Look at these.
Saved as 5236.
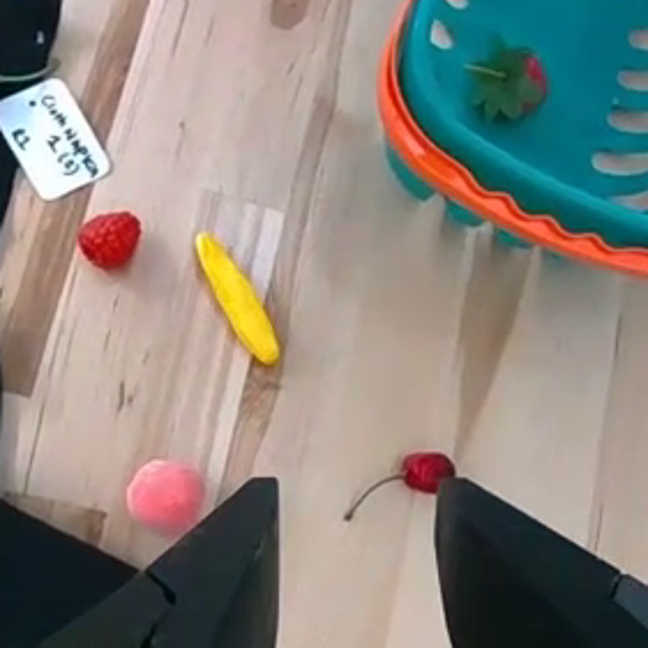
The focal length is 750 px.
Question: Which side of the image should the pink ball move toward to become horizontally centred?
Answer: Right.

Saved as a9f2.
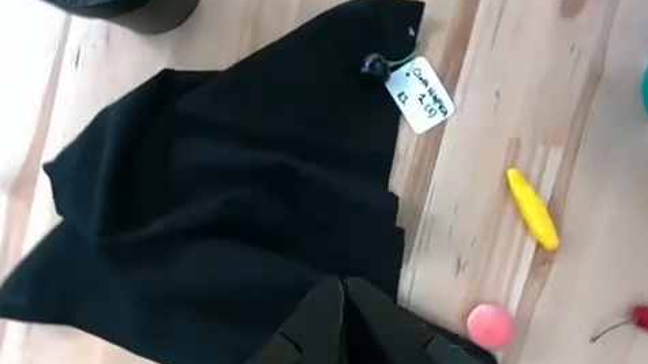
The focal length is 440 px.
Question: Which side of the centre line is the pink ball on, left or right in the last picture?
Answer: Right.

